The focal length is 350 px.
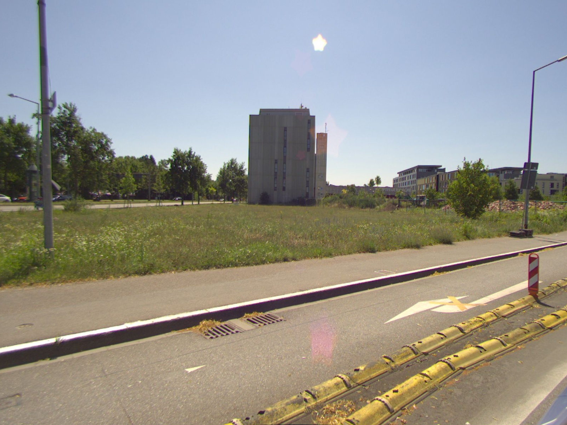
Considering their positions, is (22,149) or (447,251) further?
(22,149)

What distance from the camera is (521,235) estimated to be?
1587 centimetres

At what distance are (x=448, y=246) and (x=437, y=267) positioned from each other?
13.1 ft

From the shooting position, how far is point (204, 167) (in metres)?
77.0

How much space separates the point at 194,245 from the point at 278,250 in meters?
2.38

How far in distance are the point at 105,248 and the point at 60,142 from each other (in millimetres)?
35664

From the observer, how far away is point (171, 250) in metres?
7.80

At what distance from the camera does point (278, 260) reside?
26.8ft

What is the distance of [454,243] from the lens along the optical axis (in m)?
12.6

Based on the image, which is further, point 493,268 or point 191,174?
point 191,174

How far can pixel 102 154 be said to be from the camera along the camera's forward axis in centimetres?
3797

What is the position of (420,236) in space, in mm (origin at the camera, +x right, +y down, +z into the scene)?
(4617, 773, 11626)

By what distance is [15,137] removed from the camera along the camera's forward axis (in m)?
57.6

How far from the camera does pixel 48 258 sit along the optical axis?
6.54 metres

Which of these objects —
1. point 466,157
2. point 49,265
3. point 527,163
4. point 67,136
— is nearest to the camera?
point 49,265

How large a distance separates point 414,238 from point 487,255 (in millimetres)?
2188

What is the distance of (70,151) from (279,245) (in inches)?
1345

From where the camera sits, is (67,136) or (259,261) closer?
(259,261)

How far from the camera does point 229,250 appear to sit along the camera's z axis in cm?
825

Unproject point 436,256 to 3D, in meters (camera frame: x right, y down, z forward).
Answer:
(4.20, 1.18, 9.51)

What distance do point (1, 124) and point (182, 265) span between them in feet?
224

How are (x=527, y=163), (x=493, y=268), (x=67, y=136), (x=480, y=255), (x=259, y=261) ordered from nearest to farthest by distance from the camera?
(x=259, y=261) → (x=493, y=268) → (x=480, y=255) → (x=527, y=163) → (x=67, y=136)

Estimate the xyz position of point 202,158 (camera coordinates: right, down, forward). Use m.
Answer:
(-17.62, -11.30, 77.24)
